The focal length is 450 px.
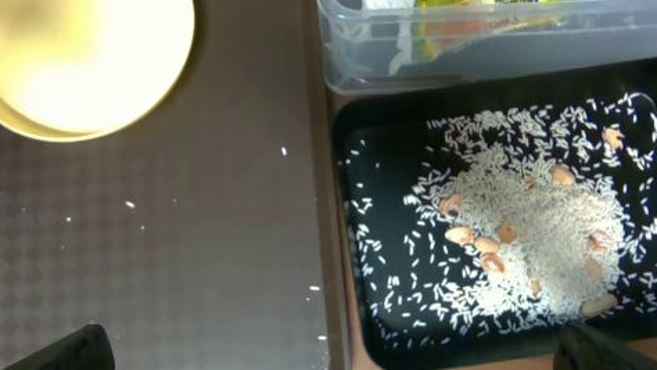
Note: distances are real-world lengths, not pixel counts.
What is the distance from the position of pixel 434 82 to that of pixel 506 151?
0.252 ft

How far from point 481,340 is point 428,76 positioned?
0.199 meters

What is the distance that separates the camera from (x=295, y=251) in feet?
1.087

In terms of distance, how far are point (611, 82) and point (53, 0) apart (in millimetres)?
454

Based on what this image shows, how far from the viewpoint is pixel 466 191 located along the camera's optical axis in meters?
0.340

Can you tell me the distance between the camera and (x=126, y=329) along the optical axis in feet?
1.050

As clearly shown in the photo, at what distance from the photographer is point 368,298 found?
32.4 cm

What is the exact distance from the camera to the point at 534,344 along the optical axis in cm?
31.0

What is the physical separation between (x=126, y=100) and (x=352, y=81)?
0.180 meters

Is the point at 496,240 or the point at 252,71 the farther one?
the point at 252,71

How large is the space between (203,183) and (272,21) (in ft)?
0.477

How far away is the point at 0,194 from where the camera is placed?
1.121ft

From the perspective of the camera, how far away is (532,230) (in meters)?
0.333

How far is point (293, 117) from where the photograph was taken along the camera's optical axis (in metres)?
0.354

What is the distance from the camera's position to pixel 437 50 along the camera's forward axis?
317 millimetres

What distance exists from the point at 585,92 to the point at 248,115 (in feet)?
0.859

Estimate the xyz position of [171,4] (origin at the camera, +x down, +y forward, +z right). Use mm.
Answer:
(-146, 367, -128)

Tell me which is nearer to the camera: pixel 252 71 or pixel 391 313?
pixel 391 313

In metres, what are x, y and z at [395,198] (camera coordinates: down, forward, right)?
(0.011, 0.340, 0.050)

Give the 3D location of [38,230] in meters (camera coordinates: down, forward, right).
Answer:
(0.035, 0.336, -0.220)

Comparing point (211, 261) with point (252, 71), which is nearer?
point (211, 261)
